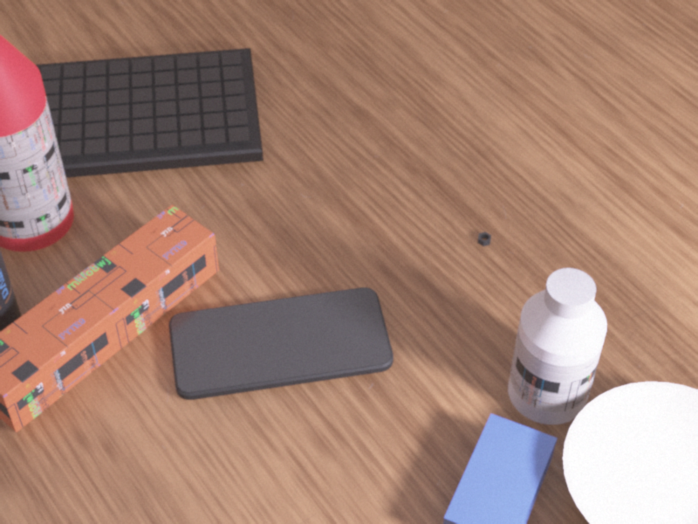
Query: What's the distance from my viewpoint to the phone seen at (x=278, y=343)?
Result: 840 mm
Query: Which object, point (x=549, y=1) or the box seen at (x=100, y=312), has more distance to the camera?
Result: Point (x=549, y=1)
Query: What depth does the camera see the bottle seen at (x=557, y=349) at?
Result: 749 mm
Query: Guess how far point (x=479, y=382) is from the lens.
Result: 829 mm
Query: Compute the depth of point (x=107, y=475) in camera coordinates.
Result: 780 mm
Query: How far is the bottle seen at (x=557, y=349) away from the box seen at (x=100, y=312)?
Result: 305 mm
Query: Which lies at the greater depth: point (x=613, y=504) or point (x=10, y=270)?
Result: Point (x=10, y=270)
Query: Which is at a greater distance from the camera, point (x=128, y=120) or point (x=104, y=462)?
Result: Point (x=128, y=120)
